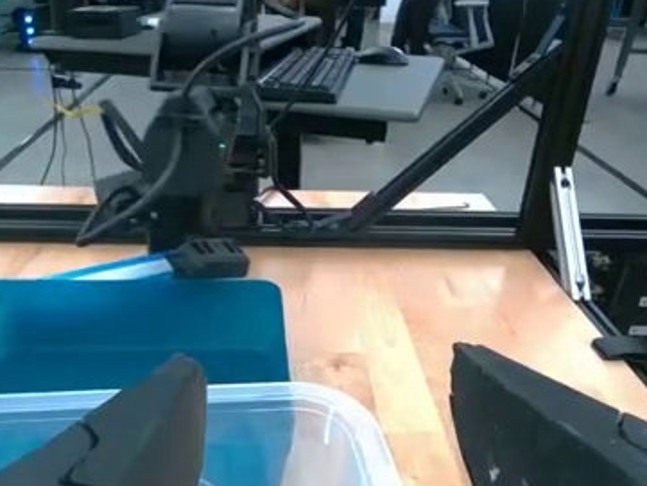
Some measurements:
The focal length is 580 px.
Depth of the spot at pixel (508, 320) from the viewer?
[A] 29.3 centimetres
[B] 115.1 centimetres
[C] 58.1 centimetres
[C] 58.1 centimetres
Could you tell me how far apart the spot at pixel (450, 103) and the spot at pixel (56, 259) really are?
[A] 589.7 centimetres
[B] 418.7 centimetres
[B] 418.7 centimetres
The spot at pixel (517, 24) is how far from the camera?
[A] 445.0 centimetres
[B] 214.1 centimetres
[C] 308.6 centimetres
[A] 445.0 centimetres
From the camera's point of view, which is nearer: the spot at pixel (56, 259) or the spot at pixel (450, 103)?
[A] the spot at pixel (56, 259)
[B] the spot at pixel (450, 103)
[A] the spot at pixel (56, 259)
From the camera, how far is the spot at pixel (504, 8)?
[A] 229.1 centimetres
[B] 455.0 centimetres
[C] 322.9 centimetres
[B] 455.0 centimetres
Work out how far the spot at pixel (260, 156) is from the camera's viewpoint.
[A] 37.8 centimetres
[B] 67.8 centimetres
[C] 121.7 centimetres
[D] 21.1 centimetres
[B] 67.8 centimetres
